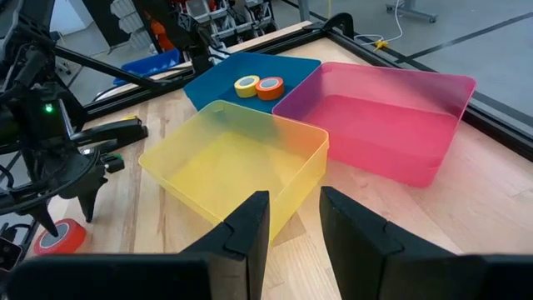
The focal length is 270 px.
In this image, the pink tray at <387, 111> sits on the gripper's right.
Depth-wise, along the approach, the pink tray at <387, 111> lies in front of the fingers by thirty-eight centimetres.
